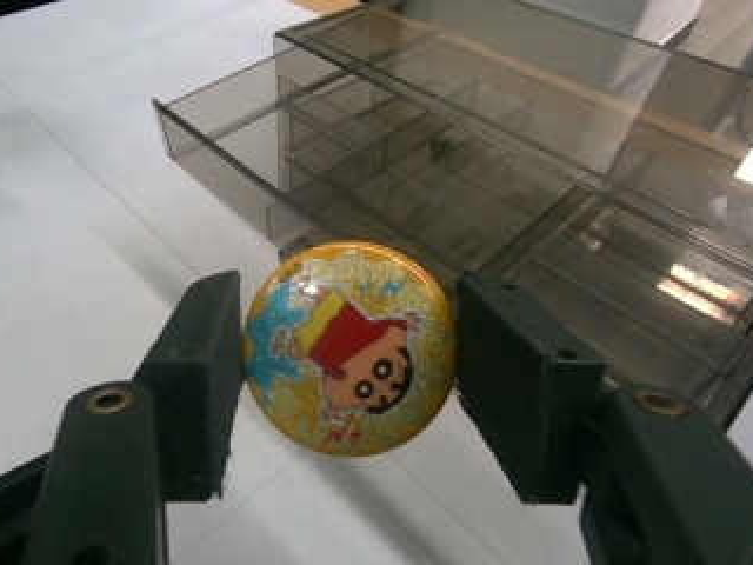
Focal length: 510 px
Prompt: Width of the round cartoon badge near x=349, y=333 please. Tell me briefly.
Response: Somewhere near 36 mm.

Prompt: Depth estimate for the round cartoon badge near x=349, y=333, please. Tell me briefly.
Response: About 86 mm from the camera.

